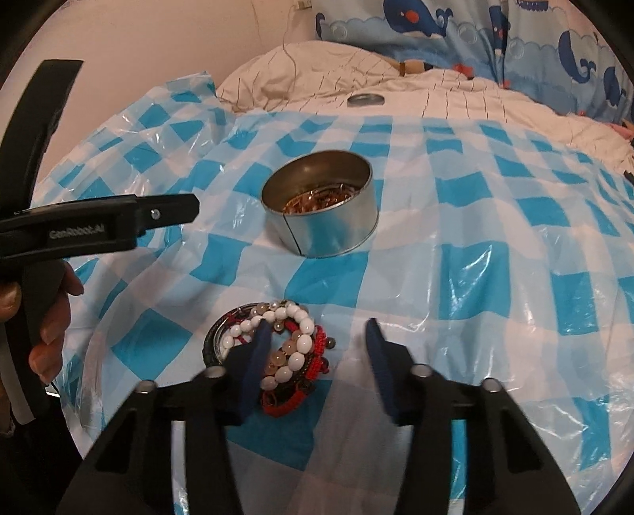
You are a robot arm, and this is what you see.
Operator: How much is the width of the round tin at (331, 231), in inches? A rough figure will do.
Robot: 3 inches
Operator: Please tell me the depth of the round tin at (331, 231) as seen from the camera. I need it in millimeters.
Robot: 180 millimeters
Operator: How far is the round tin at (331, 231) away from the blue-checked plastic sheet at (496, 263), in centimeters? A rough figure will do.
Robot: 12 centimeters
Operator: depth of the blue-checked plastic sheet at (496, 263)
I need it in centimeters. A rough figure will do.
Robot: 13 centimeters
